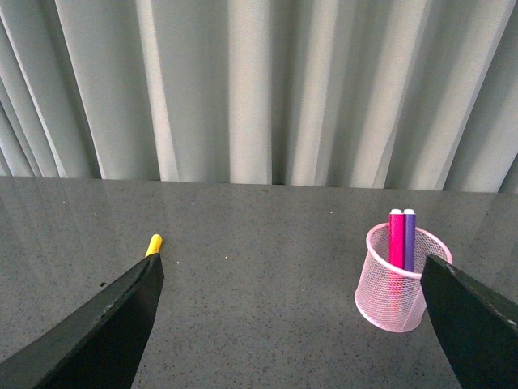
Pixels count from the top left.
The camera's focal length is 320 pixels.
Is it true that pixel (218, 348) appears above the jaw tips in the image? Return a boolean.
False
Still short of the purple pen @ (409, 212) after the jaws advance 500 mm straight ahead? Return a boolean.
False
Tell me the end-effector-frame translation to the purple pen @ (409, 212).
160 mm right, 125 mm down and 228 mm forward
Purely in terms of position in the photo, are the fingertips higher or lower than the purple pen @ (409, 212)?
Lower
